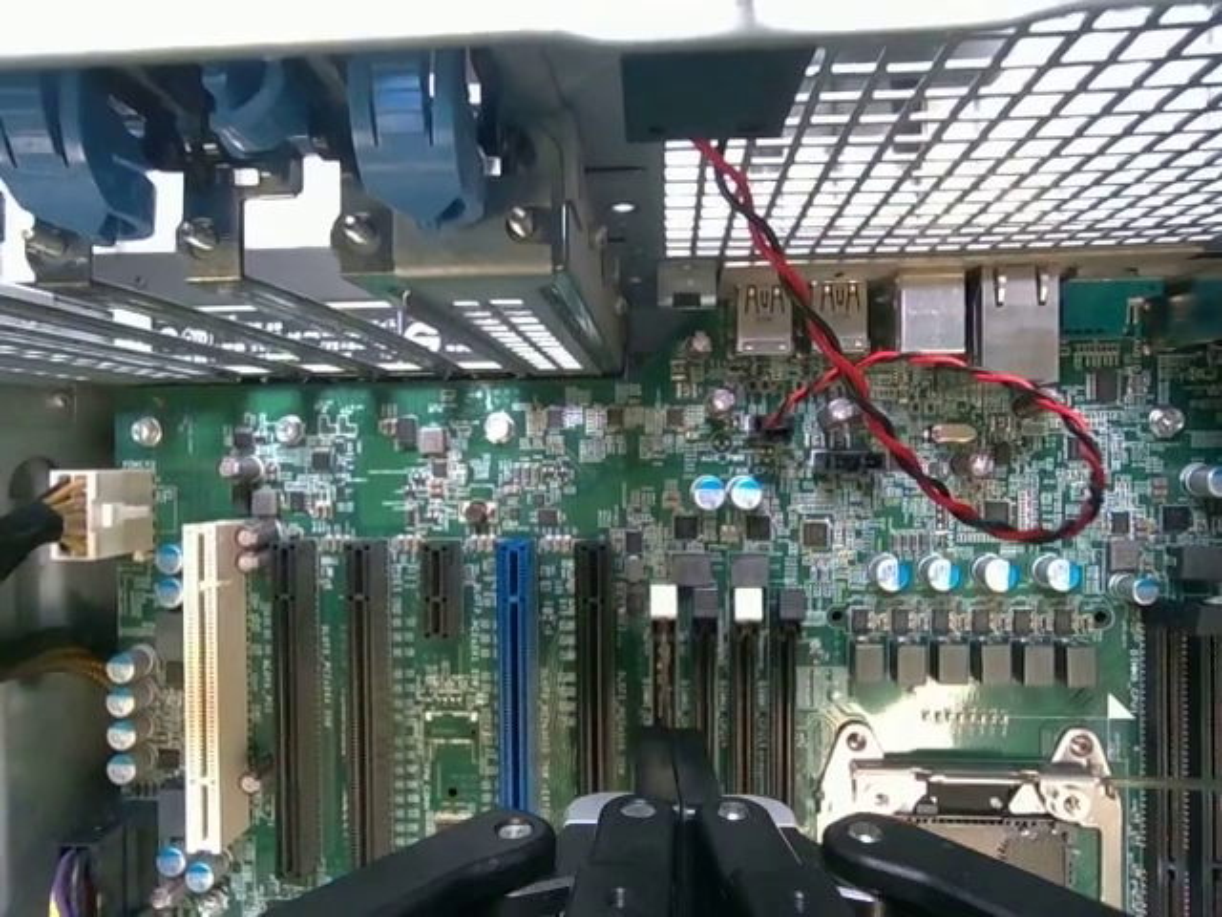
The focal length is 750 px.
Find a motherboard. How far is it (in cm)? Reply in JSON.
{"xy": [455, 583], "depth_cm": 20.0}
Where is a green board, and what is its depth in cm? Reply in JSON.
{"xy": [600, 459], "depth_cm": 20.1}
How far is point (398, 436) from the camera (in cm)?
20.3
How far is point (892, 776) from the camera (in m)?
0.19
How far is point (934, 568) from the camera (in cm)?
18.6
